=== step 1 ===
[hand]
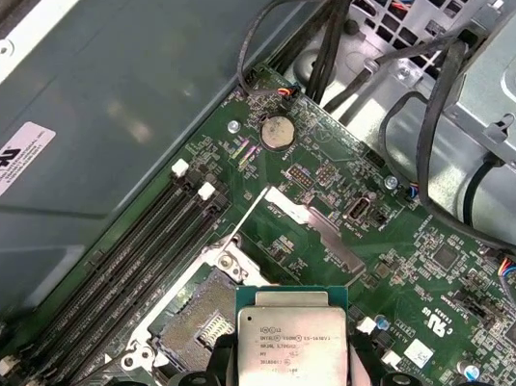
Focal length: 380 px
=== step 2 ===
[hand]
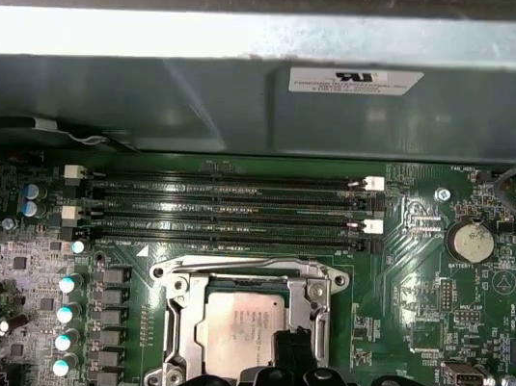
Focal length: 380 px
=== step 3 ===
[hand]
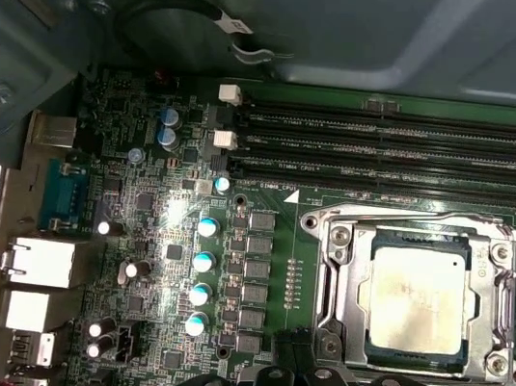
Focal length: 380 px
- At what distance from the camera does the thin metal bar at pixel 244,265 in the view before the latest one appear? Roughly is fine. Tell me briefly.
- Maybe 20 centimeters.
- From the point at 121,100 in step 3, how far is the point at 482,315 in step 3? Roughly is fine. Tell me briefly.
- I'd say 18 centimeters.
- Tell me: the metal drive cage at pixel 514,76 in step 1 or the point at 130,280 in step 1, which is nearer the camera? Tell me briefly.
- It looks like the metal drive cage at pixel 514,76 in step 1 is nearer.
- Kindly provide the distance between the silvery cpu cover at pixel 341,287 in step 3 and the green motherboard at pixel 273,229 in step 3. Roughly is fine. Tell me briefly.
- Close to 4 centimeters.
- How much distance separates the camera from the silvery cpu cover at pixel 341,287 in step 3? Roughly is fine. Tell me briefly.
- The silvery cpu cover at pixel 341,287 in step 3 sits about 16 centimeters away.
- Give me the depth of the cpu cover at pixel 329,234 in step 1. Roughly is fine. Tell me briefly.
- Maybe 23 centimeters.
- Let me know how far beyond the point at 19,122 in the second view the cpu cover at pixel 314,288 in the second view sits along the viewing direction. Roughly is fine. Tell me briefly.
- Roughly 4 centimeters farther from the camera.
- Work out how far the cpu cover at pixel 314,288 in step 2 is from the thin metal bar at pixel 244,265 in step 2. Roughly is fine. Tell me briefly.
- Best guess: 4 centimeters.
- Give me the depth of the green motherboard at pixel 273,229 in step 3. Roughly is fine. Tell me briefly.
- Depth: 17 centimeters.
